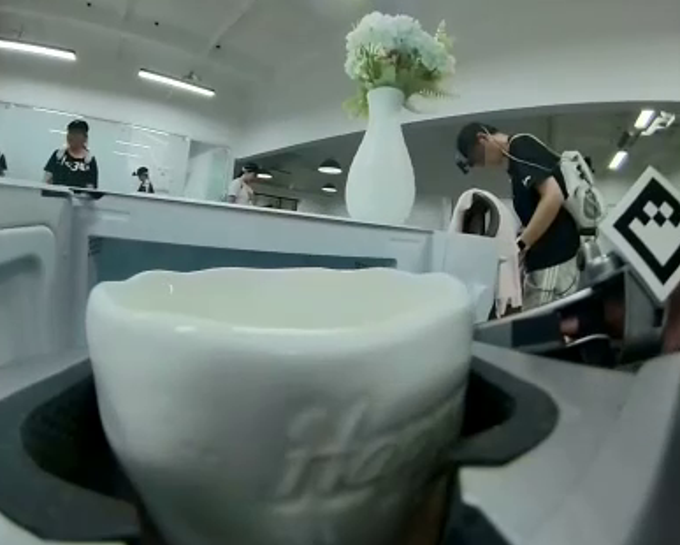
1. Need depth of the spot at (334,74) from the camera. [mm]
3073 mm, roughly.
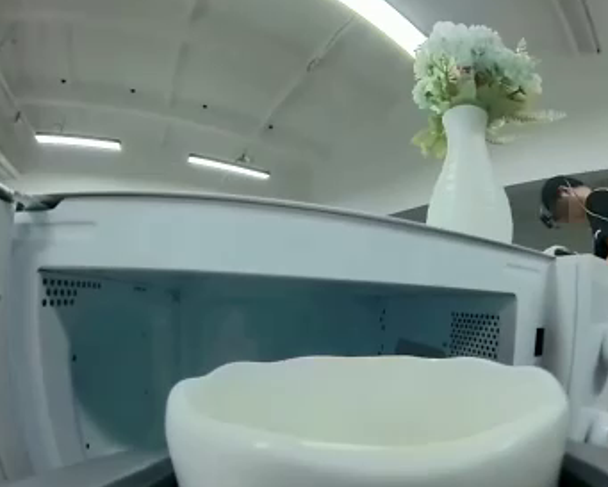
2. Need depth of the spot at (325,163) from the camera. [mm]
5178 mm, roughly.
